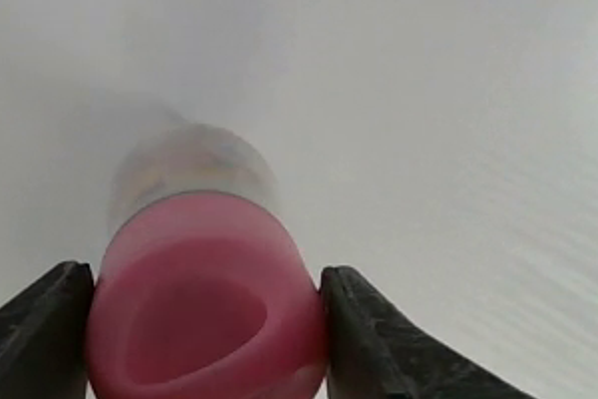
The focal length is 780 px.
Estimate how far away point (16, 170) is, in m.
0.316
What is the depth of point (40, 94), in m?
0.309
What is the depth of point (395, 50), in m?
0.275
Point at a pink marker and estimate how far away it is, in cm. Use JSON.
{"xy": [204, 324], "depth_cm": 12.6}
